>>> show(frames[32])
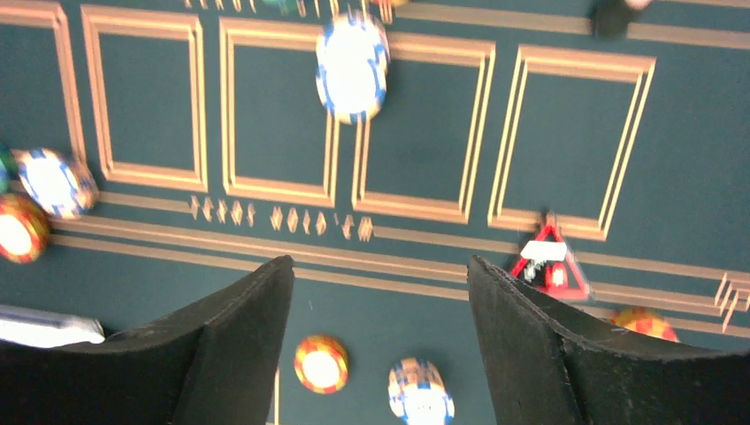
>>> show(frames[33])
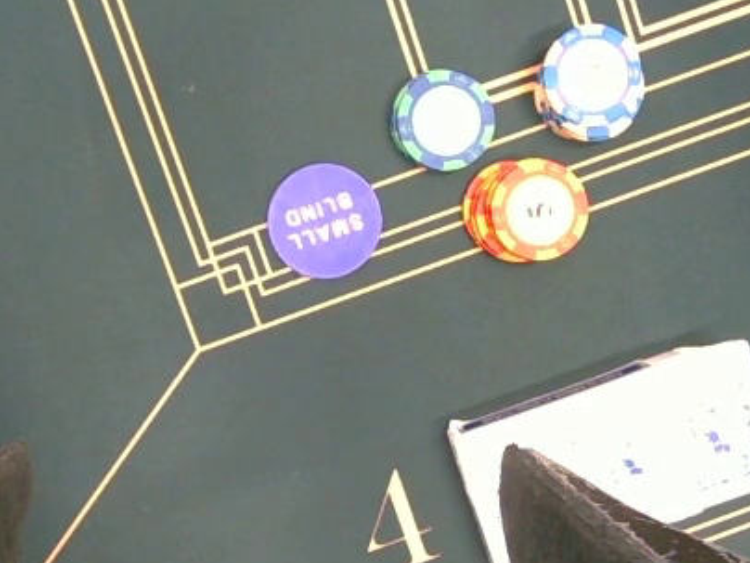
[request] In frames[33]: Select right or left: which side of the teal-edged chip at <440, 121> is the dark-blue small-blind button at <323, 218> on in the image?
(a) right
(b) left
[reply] b
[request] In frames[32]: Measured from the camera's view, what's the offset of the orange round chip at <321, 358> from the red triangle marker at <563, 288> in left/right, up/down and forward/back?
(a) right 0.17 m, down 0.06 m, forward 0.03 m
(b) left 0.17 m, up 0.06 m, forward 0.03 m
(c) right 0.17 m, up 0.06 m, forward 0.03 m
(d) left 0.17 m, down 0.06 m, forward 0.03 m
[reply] d
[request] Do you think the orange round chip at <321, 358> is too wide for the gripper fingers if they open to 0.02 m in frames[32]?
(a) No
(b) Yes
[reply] b
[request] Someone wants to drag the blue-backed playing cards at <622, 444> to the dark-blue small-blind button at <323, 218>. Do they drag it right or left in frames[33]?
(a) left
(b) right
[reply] a
